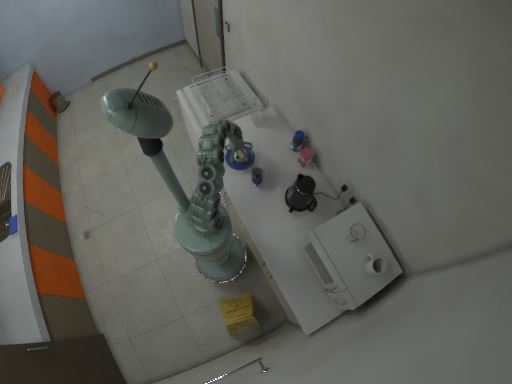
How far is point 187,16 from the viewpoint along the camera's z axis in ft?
9.514

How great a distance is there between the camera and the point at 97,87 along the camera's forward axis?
3213mm

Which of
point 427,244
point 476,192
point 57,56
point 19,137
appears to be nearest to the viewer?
point 476,192

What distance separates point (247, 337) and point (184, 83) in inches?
123.65

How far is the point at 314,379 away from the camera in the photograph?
708 mm

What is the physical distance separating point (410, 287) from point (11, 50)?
15.492 ft

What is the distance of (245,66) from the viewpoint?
2040 millimetres

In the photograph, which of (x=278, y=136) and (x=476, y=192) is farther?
(x=278, y=136)

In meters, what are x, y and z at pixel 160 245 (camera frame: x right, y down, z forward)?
(-0.927, 0.520, 2.363)

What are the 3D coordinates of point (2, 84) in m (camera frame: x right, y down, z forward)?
(-3.552, -1.506, 2.146)

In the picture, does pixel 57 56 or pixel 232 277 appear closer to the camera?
pixel 232 277

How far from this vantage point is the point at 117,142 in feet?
9.241

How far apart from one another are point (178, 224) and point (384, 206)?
1.052 metres

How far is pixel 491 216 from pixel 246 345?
199.4 cm

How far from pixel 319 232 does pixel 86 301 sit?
7.724 feet

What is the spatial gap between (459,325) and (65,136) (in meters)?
4.112

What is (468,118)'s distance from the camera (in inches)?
23.65

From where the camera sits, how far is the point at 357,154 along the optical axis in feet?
4.133

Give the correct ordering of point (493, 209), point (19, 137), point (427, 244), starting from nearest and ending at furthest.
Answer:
point (493, 209) < point (427, 244) < point (19, 137)

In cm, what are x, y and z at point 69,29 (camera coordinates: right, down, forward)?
(-248.9, -216.9, 233.5)

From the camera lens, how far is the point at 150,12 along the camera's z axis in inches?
111.77

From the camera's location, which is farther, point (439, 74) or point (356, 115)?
point (356, 115)

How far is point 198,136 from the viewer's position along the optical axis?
1.792 m
